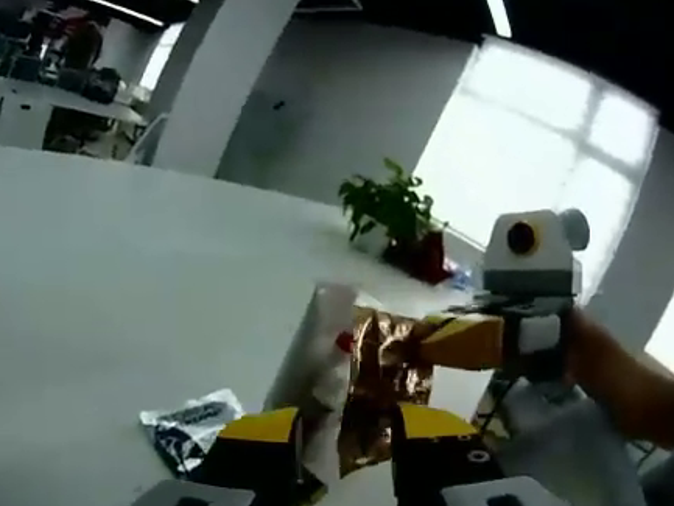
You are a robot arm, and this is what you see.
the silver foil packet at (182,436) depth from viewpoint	0.245 m
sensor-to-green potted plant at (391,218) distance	1.163 m
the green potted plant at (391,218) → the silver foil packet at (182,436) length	1.012 m
